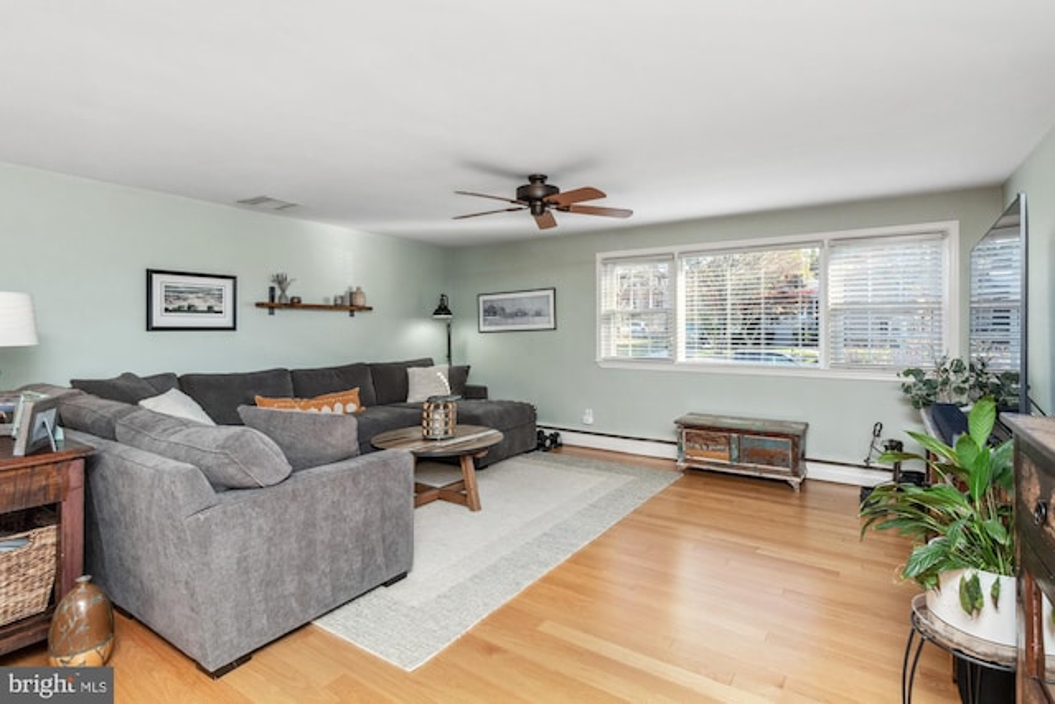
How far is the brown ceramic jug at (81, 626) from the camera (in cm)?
188.6
